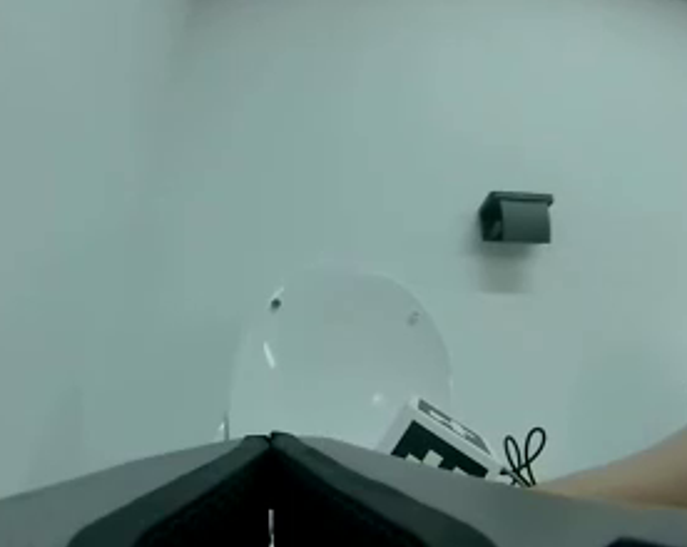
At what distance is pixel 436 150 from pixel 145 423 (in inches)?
44.85

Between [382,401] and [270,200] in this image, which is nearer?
[382,401]

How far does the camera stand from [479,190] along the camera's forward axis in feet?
3.537

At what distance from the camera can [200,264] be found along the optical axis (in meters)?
1.006

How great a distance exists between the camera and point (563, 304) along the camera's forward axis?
0.992 m

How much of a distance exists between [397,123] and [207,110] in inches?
24.99

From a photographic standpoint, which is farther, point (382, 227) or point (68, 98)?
point (382, 227)

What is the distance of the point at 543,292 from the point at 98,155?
4.083 feet

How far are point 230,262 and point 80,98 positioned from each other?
0.595m

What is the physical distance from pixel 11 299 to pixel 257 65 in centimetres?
110.8

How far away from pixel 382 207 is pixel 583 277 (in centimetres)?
59.7

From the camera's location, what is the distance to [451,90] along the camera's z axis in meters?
1.180

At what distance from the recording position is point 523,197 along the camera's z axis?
962 mm

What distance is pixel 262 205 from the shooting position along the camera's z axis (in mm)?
1058

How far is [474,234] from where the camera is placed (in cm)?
104.0

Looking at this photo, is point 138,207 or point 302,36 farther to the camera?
point 302,36

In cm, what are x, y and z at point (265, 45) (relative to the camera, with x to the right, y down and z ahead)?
(-26.2, -85.7, 124.6)

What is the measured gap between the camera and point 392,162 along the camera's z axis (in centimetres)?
109.9

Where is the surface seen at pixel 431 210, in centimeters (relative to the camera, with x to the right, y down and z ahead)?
(24.8, -17.4, 105.8)

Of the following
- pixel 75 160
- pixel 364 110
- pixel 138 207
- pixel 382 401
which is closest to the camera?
pixel 382 401

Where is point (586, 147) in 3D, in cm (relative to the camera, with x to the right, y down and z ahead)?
(79.7, -38.6, 113.2)

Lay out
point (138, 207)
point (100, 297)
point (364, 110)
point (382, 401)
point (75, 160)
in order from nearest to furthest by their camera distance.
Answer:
point (382, 401) → point (75, 160) → point (100, 297) → point (138, 207) → point (364, 110)

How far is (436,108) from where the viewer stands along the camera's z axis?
115.6cm
